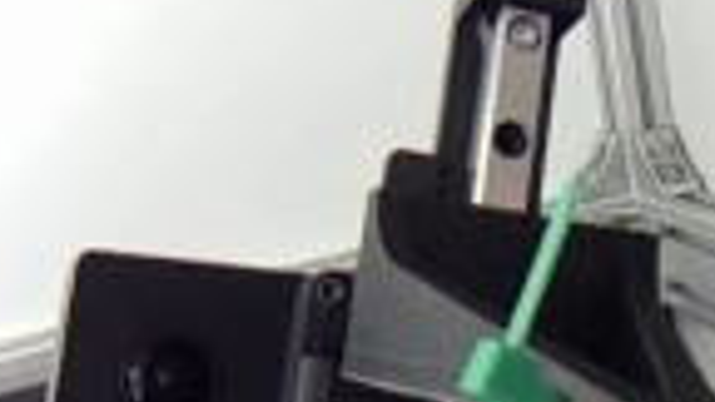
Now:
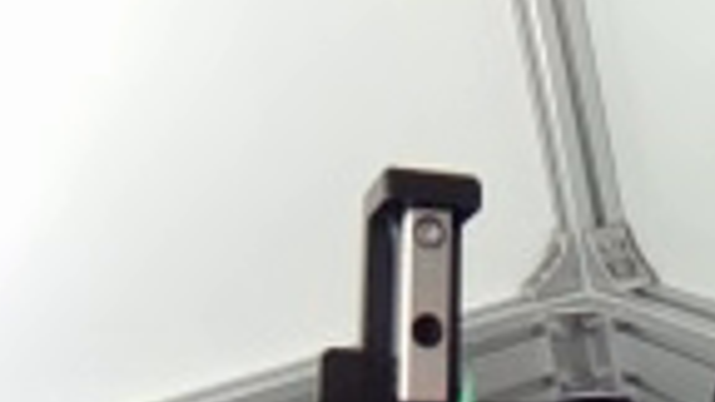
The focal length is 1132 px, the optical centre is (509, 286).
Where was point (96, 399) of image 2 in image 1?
hidden
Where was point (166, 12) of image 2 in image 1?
out of view
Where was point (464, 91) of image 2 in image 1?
out of view
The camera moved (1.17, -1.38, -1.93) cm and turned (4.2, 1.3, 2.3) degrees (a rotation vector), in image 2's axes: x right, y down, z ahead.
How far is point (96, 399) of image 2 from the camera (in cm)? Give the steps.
In image 1: hidden, so can't triangulate
Estimated depth ≈ 74.9 cm
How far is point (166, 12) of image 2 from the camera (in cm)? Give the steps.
In image 1: out of view, so can't triangulate
Estimated depth ≈ 72.6 cm
